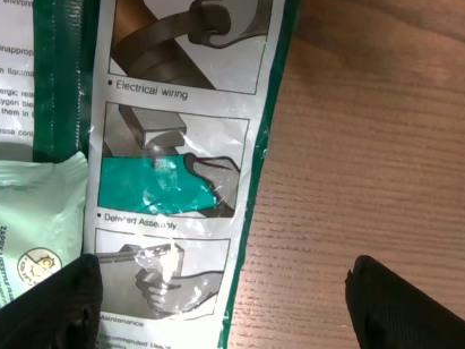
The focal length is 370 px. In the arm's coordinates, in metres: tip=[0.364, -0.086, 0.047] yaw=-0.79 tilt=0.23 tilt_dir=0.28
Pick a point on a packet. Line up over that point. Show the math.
Packet: pixel (19, 196)
Where the gripper would land: (206, 206)
Gap right in the picture ≈ -0.059 m
Gap up in the picture ≈ 0.011 m
Picture right, in the arm's axes = (cos(yaw), sin(yaw)) = (cos(-0.79), sin(-0.79)) = (0.704, -0.710)
Picture up, in the arm's axes = (-sin(yaw), cos(yaw)) = (0.710, 0.704)
Move = gap right × picture right + gap up × picture up = -0.059 × (0.704, -0.710) + 0.011 × (0.710, 0.704) = (-0.034, 0.050) m
New position = tip + move = (0.364, -0.086) + (-0.034, 0.050) = (0.330, -0.036) m
Length of the move = √((-0.034)² + 0.050²) = 0.060 m
Lined up to begin with (within 0.02 m)? 0.060 ≥ 0.02, so no
